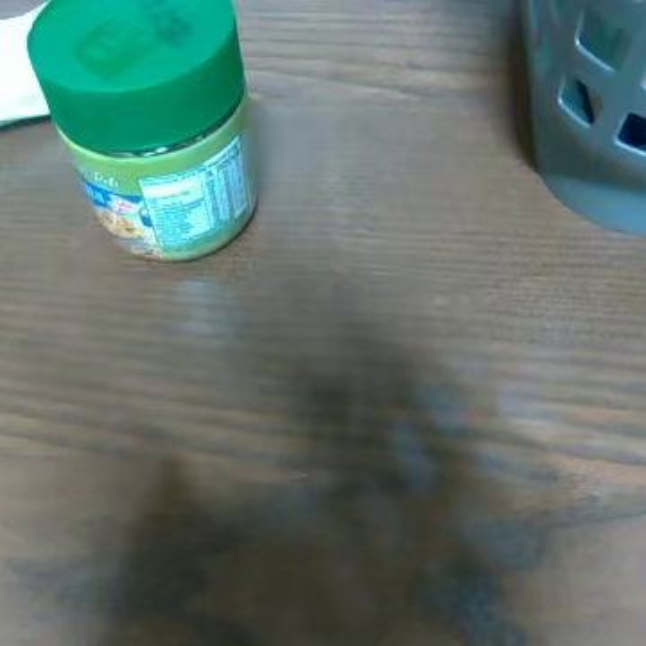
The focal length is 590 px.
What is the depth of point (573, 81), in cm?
19.3
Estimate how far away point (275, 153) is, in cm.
26.5
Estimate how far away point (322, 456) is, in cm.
19.1
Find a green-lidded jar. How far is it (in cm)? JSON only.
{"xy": [137, 60], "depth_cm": 17.5}
